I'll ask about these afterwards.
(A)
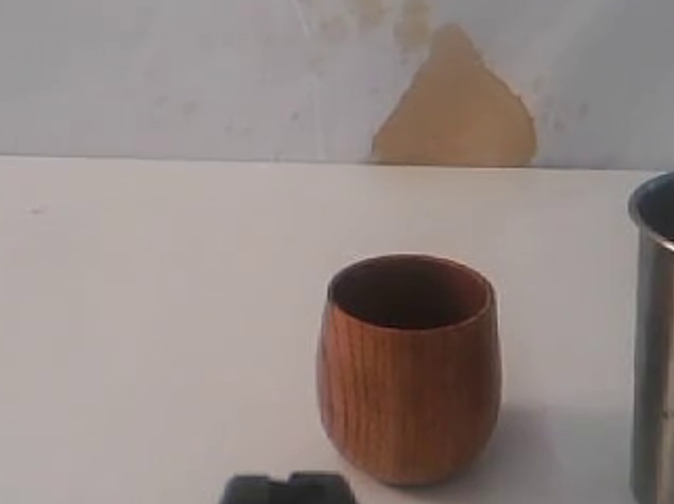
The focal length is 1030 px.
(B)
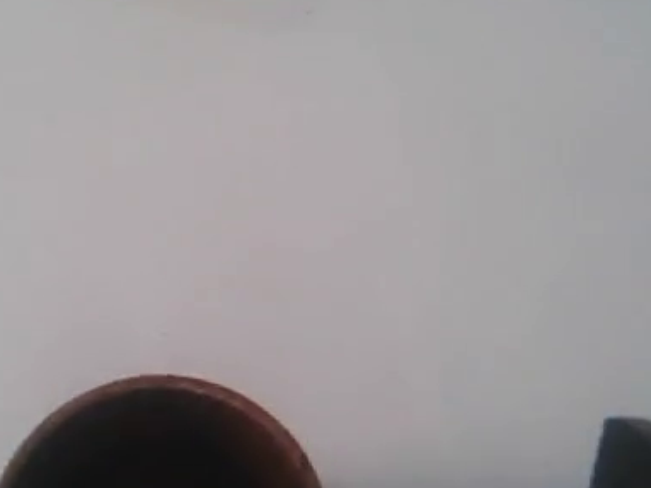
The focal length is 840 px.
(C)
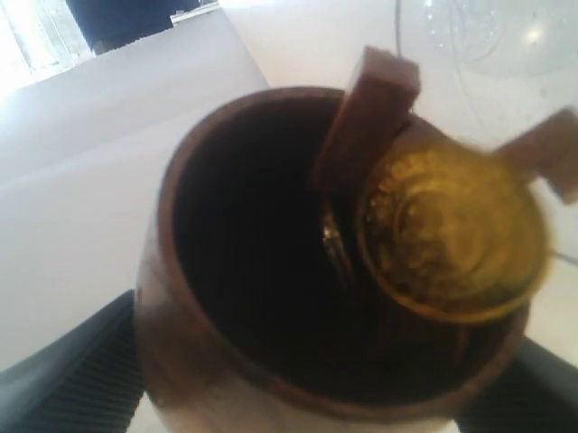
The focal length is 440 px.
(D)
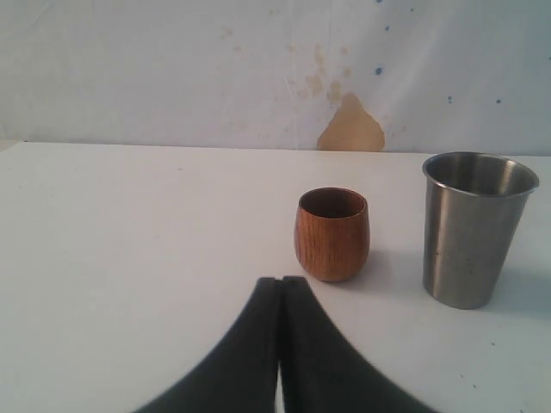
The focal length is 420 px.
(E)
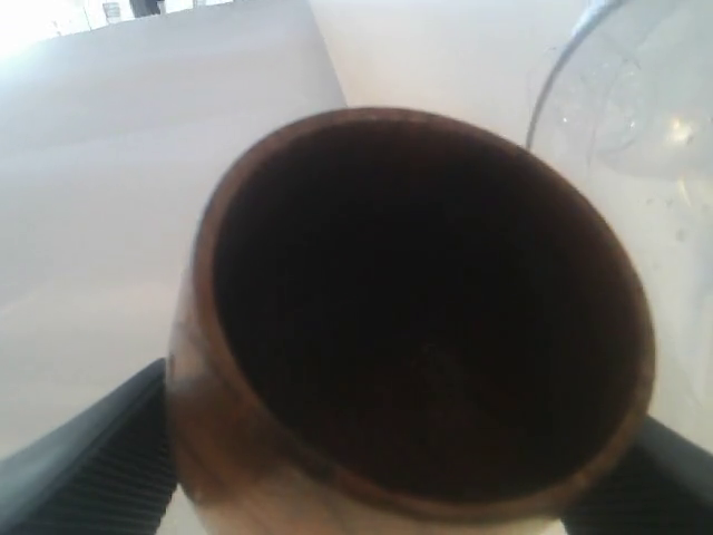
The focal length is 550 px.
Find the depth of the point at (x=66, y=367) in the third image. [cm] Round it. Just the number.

8

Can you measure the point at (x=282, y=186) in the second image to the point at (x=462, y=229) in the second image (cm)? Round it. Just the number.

8

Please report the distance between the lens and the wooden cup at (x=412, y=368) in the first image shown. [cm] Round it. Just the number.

40

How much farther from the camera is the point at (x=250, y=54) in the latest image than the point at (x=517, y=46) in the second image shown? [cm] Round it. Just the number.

14

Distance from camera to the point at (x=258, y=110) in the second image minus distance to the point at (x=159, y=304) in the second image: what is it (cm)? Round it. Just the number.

8

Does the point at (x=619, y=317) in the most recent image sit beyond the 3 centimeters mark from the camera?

yes

